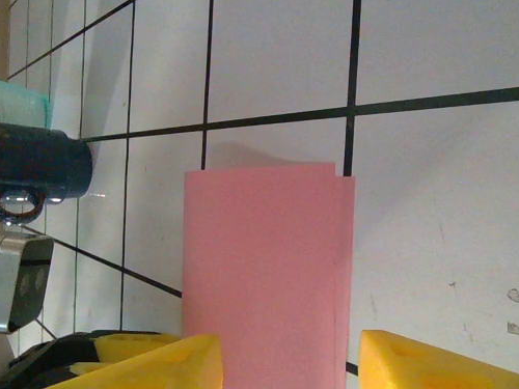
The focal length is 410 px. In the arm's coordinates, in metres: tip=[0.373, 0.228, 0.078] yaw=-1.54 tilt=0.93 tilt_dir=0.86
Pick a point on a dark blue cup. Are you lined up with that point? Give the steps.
Dark blue cup: at (17, 164)
Spot straight below the gripper: (424, 315)
Error right in the image ≈ -0.284 m
Error up in the image ≈ 0.090 m
Image right, in the arm's axes = (cos(yaw), sin(yaw)) = (cos(-1.54), sin(-1.54)) = (0.031, -1.000)
Image up, in the arm's axes = (-sin(yaw), cos(yaw)) = (1.000, 0.031)
Move = error right × image right + error up × image up = -0.284 × (0.031, -1.000) + 0.090 × (1.000, 0.031) = (0.081, 0.287) m
Goal = tip + move = (0.373, 0.228) + (0.081, 0.287) = (0.454, 0.515) m
Length of the move = √(0.081² + 0.287²) = 0.298 m
Lined up (within 0.02 m)? 0.298 ≥ 0.02, so no
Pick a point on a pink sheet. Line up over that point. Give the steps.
Pink sheet: at (269, 229)
Spot straight below the gripper: (424, 315)
Error right in the image ≈ -0.072 m
Error up in the image ≈ 0.032 m
Image right, in the arm's axes = (cos(yaw), sin(yaw)) = (cos(-1.54), sin(-1.54)) = (0.031, -1.000)
Image up, in the arm's axes = (-sin(yaw), cos(yaw)) = (1.000, 0.031)
Move = error right × image right + error up × image up = -0.072 × (0.031, -1.000) + 0.032 × (1.000, 0.031) = (0.030, 0.073) m
Goal = tip + move = (0.373, 0.228) + (0.030, 0.073) = (0.403, 0.301) m
Length of the move = √(0.030² + 0.073²) = 0.079 m
Lined up to begin with (within 0.02 m)? 0.079 ≥ 0.02, so no
